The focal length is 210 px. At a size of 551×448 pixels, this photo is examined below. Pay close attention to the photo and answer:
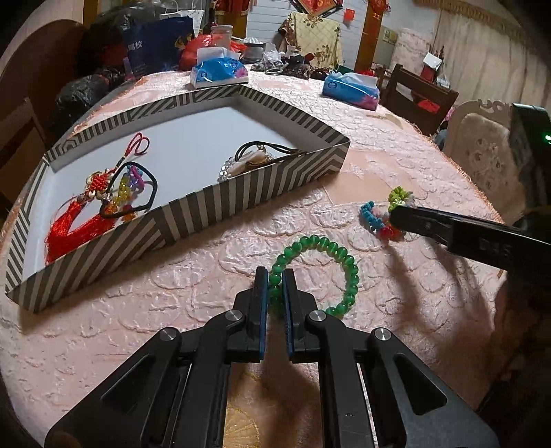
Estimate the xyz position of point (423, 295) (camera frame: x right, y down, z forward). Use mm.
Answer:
(116, 54, 127)

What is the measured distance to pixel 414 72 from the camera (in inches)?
85.75

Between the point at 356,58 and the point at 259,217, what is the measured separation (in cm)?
369.2

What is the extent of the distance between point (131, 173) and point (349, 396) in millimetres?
216

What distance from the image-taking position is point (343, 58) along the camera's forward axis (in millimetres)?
2338

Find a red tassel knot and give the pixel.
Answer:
(68, 225)

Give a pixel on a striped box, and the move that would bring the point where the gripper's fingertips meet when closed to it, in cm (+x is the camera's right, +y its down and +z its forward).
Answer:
(214, 196), offset (-3.7, -5.3, -0.1)

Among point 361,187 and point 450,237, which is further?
point 361,187

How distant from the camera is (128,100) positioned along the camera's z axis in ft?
1.184

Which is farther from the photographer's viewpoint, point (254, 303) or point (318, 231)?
point (318, 231)

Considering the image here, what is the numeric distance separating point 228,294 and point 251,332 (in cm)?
5.0

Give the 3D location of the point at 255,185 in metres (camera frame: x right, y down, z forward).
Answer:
(-0.012, -0.029, 0.147)

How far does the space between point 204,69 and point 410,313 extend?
567 millimetres

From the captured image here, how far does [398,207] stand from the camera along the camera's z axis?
0.146 meters

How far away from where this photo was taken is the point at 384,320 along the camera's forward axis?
0.379ft

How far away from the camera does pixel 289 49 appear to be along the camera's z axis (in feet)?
2.319

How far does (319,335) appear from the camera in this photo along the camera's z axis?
0.232ft

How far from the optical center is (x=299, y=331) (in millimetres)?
73

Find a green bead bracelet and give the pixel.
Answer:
(327, 248)

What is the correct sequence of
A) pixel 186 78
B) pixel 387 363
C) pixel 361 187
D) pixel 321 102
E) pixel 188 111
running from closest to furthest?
pixel 387 363, pixel 361 187, pixel 188 111, pixel 321 102, pixel 186 78
